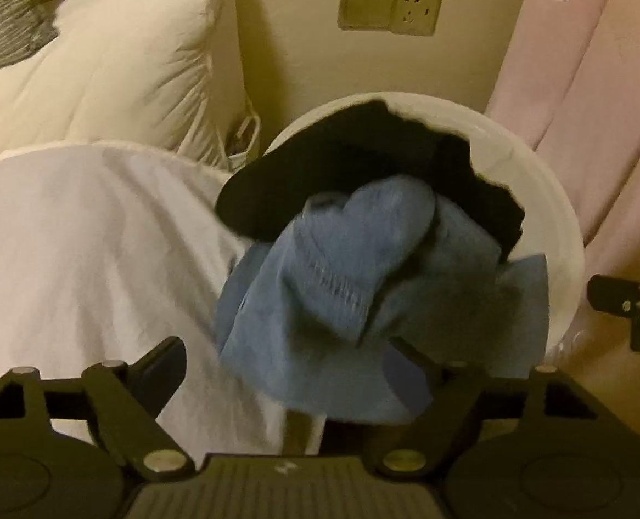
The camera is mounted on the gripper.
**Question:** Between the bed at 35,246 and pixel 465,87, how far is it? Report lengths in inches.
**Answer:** 29.7 inches.

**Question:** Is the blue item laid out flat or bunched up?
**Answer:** It is bunched up.

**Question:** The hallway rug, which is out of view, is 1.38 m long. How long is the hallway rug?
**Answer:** 1.38 m

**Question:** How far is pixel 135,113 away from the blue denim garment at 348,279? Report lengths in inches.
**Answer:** 14.2 inches.

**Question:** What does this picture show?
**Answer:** A gripper faces a round, pale surface beside a bed, with a blue denim garment and a black cloth item piled on it, and a pink curtain to the right.

